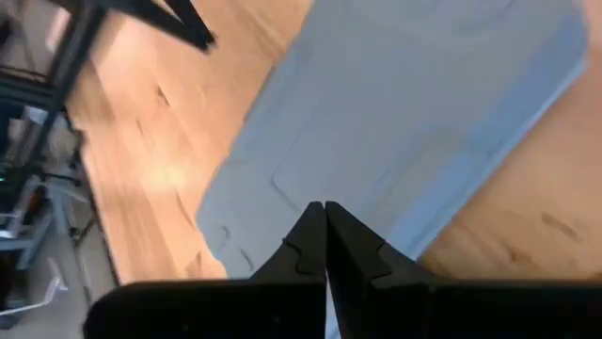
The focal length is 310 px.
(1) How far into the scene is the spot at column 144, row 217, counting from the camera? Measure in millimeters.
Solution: 322 millimeters
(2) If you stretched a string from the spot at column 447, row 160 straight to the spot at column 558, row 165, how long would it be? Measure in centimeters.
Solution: 6 centimeters
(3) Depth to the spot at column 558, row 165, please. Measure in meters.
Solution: 0.13 meters
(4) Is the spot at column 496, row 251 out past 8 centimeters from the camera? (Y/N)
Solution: Y
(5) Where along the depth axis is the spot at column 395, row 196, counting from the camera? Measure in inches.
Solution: 5 inches
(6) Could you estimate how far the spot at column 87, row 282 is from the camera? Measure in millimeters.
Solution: 1675 millimeters
